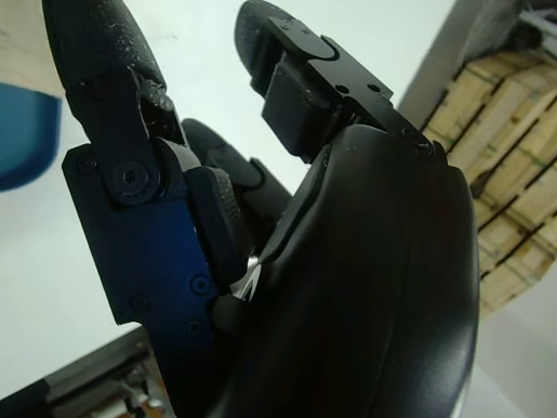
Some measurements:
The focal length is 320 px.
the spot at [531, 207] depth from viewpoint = 277.6 centimetres
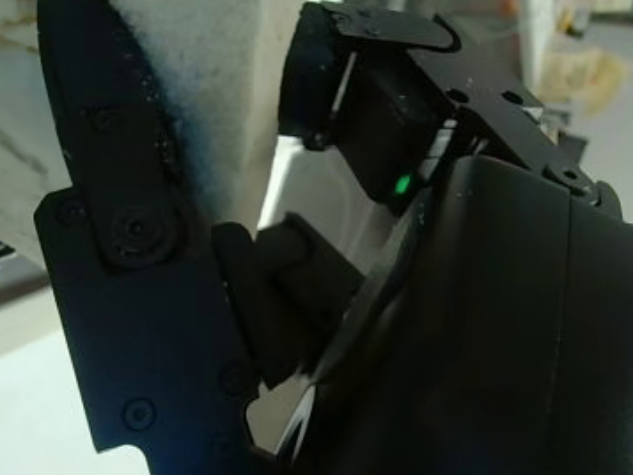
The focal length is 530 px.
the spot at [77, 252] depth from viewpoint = 7.2 centimetres
